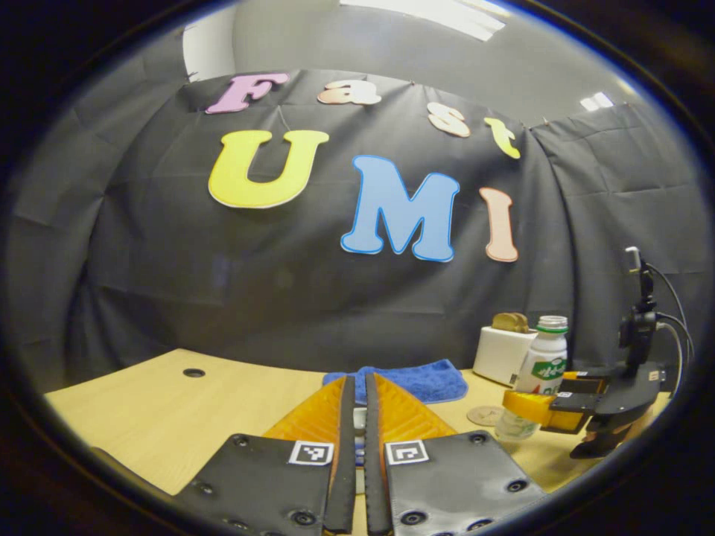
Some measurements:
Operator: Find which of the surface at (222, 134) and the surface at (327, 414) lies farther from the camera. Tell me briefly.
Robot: The surface at (222, 134), I'd say.
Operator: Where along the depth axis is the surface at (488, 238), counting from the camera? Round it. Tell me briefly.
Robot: Around 76 cm.
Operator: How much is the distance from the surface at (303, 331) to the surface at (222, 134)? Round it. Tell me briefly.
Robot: ~79 cm
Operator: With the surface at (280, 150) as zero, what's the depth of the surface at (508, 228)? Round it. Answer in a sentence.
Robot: The gap is 15 cm.
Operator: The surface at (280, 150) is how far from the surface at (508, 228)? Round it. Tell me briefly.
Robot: About 88 cm, straight-line.
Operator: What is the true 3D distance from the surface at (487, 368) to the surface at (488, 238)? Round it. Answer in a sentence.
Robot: That's roughly 51 cm.
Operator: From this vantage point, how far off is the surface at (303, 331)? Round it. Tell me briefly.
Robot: Somewhere near 62 cm.
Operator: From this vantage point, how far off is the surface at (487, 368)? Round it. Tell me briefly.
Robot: Roughly 58 cm from the viewpoint.
